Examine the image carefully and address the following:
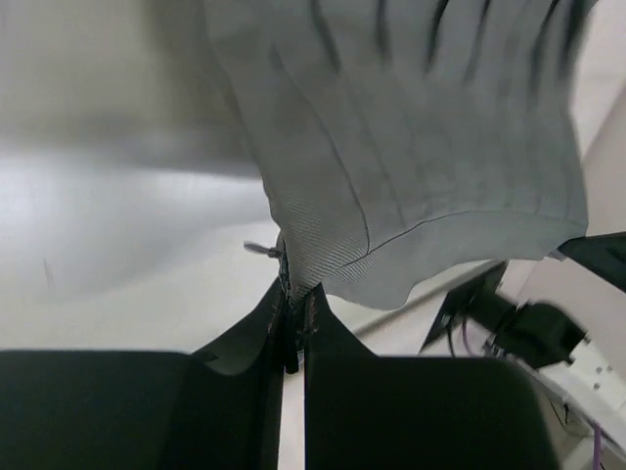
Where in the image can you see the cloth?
[411,147]

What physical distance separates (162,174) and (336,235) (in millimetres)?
97

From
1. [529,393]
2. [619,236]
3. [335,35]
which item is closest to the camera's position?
[529,393]

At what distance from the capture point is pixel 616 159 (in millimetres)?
653

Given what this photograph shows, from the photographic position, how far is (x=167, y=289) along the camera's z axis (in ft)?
0.742

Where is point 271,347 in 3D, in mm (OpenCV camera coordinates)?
(-9, 24, 82)

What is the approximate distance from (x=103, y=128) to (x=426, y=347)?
552mm

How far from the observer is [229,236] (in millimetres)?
236

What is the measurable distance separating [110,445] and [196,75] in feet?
0.580

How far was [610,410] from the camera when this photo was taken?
1.533 feet

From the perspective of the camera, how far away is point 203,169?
202 millimetres

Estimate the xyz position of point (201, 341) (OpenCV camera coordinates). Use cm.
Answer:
(-7.8, 7.4, 26.7)

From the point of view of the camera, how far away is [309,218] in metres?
0.144

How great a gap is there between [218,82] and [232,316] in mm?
161

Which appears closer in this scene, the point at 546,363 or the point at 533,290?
the point at 546,363

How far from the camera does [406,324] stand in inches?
18.99

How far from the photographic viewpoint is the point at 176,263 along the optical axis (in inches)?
8.70

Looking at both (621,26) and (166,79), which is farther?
(621,26)
